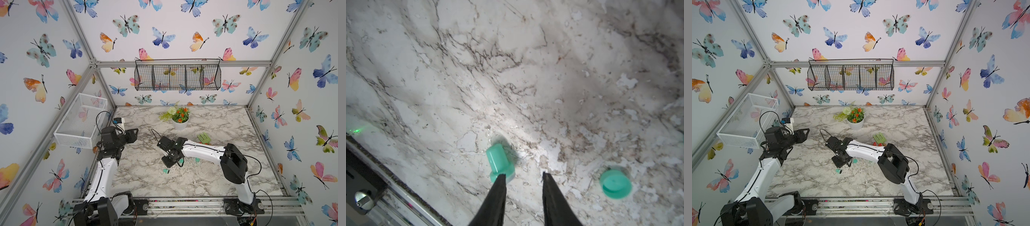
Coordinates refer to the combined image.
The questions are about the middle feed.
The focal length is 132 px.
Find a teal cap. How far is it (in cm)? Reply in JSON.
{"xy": [615, 184], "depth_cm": 13.0}
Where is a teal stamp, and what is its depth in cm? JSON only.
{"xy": [499, 163], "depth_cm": 13.1}
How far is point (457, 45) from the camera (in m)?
0.130
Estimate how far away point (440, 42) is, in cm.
13.2
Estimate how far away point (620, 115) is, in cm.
12.0
